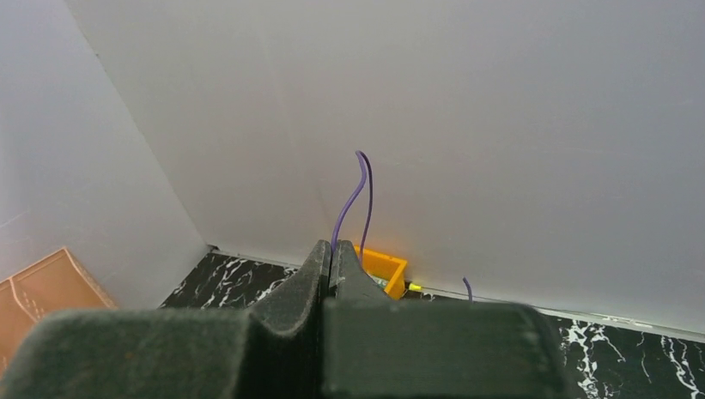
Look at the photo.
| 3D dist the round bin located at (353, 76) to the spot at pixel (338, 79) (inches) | not in frame |
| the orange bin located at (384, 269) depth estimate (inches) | 29.7 |
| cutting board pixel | not visible |
